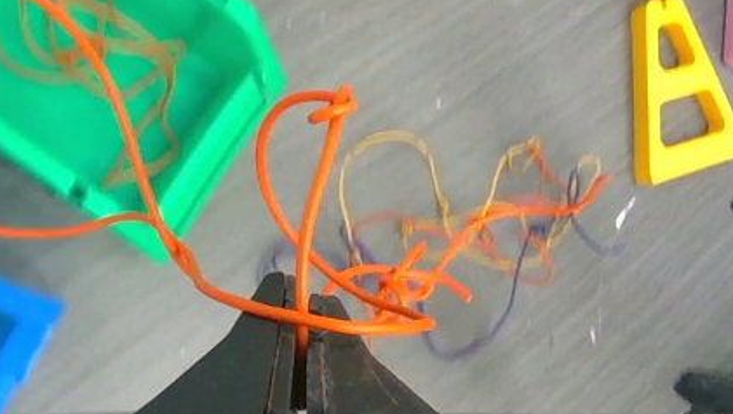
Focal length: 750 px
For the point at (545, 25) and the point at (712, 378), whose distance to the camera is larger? the point at (545, 25)
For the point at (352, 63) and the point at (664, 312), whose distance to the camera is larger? the point at (664, 312)
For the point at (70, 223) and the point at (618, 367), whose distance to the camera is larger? the point at (618, 367)
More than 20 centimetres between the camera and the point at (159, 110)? yep
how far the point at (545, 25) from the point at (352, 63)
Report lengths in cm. 14.9 centimetres
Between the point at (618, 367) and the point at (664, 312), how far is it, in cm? 5.7 centimetres
